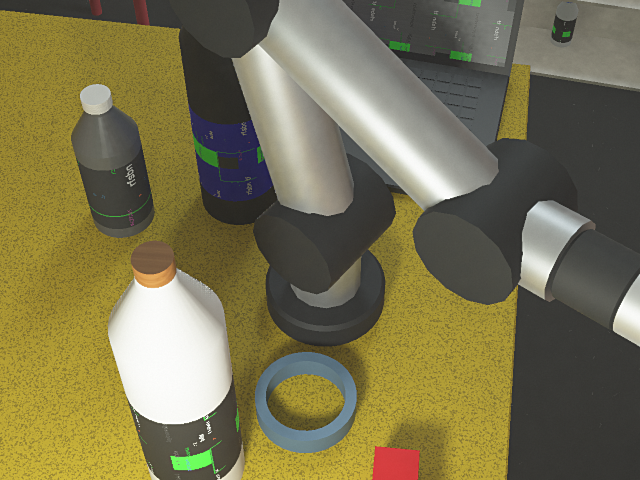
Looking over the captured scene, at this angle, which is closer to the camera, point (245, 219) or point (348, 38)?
point (348, 38)

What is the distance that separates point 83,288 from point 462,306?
399 millimetres

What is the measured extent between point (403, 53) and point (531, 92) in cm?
135.5

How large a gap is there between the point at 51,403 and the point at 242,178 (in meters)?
0.30

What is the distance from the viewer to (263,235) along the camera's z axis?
95.6cm

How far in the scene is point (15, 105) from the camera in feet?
4.12

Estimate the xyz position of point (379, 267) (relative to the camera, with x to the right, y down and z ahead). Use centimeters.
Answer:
(6.1, 2.8, 105.0)

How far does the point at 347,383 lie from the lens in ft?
3.20

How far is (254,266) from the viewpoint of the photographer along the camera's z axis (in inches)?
43.13

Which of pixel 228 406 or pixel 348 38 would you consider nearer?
pixel 348 38

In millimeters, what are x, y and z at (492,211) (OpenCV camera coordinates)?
(131, -22, 773)

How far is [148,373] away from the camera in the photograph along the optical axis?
74.5cm

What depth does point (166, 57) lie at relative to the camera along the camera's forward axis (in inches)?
51.63

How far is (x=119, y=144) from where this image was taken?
3.365 ft

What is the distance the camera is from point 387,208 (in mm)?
961

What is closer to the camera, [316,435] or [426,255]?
[426,255]

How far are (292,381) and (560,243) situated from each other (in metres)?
0.34
